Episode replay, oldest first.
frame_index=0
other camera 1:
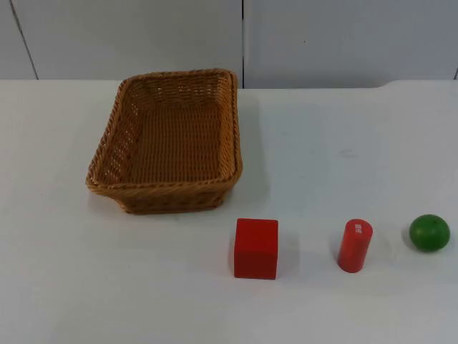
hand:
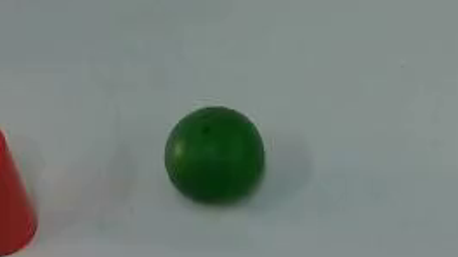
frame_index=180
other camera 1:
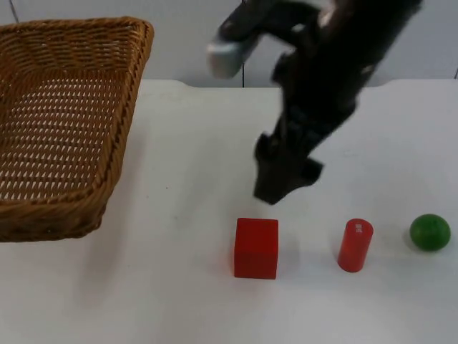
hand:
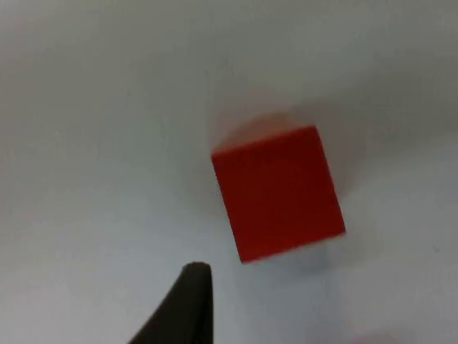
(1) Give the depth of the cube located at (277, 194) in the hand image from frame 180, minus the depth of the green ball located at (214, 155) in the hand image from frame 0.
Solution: -24.0 centimetres
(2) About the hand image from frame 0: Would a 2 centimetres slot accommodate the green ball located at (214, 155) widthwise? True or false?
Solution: False
